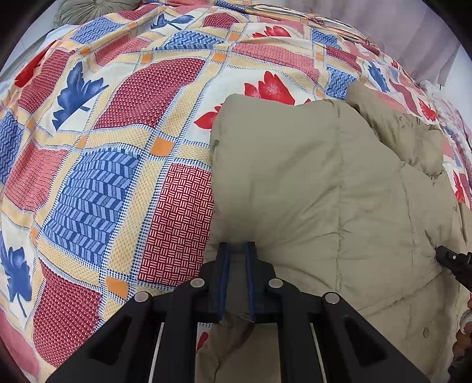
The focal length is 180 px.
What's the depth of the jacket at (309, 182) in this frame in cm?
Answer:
11.0
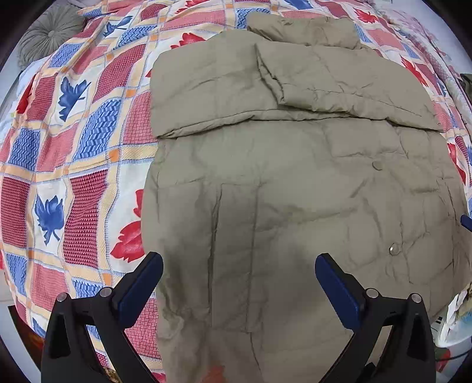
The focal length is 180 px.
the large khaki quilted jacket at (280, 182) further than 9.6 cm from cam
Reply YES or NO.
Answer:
YES.
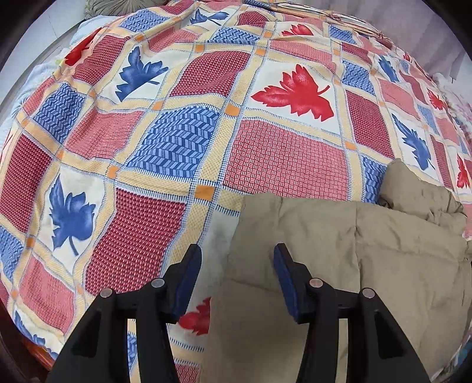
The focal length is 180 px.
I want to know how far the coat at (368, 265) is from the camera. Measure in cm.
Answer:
11.1
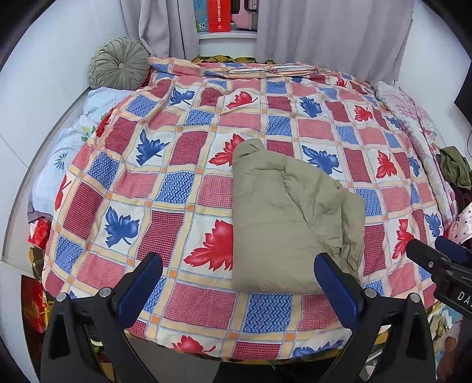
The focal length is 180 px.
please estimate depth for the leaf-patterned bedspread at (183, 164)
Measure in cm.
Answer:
51.4
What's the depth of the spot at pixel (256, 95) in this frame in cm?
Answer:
66.9
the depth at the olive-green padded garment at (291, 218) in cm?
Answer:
33.8
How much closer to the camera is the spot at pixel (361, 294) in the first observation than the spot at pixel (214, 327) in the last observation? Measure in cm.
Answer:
22.7
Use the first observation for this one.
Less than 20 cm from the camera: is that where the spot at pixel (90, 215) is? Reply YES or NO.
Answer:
YES.
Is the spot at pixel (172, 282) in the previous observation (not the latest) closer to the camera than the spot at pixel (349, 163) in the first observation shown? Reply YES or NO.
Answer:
YES.
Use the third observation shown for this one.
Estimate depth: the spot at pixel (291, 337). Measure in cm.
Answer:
9.3
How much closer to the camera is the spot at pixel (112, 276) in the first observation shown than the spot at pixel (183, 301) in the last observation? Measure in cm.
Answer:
25.0
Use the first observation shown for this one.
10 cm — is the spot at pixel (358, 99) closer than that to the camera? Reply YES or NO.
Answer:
NO.
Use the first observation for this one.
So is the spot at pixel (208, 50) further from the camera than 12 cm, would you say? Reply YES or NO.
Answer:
YES.
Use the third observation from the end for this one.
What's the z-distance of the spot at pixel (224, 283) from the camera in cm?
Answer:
16.1
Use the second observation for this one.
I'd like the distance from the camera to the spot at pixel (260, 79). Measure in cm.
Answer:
18.5
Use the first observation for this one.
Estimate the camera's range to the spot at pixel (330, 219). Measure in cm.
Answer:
10.6
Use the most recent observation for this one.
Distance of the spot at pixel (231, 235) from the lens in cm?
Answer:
43.5
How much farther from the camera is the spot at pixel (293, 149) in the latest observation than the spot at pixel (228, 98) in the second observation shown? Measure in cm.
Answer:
39.7
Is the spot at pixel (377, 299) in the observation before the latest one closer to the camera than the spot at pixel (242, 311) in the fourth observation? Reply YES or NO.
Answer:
YES.
